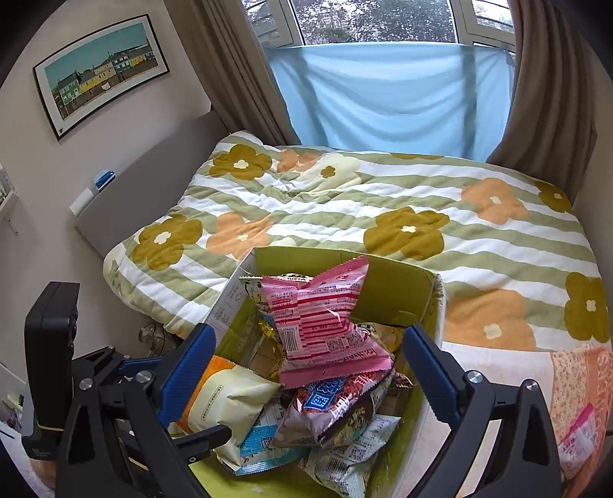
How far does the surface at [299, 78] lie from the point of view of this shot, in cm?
Depth: 103.0 centimetres.

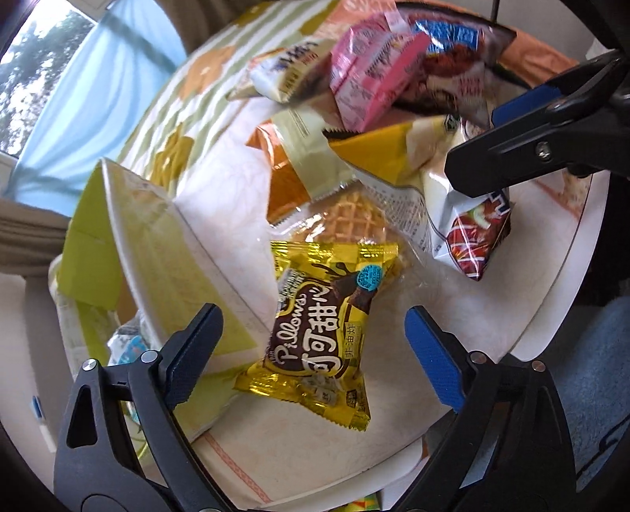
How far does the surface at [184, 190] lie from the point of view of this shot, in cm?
Depth: 31.6 centimetres.

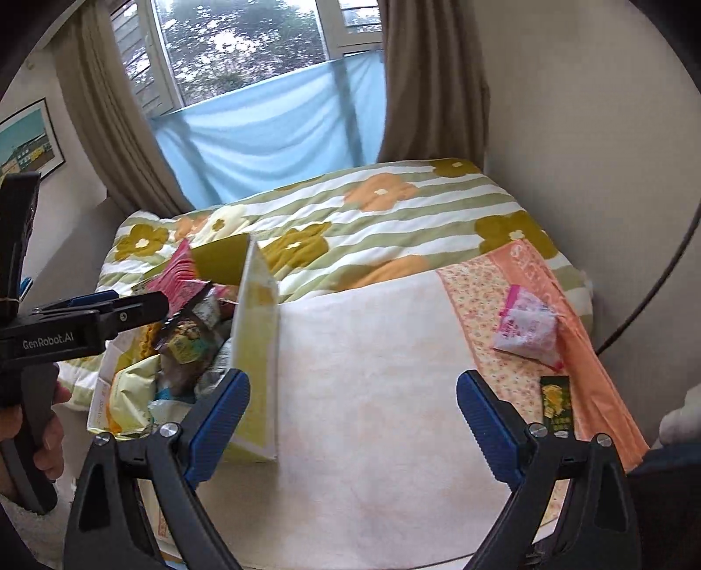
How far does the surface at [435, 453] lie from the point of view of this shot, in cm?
Depth: 24.5 centimetres.

